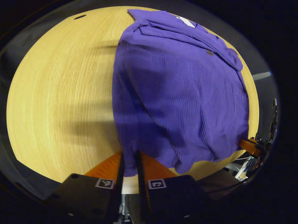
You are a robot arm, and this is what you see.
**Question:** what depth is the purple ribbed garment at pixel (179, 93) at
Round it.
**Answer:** 6 inches

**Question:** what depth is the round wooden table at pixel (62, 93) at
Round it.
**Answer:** 5 inches

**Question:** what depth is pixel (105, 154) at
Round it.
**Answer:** 5 inches

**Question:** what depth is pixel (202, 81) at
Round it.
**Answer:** 6 inches

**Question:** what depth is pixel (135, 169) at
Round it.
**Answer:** 5 inches

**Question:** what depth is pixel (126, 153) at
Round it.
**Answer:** 5 inches

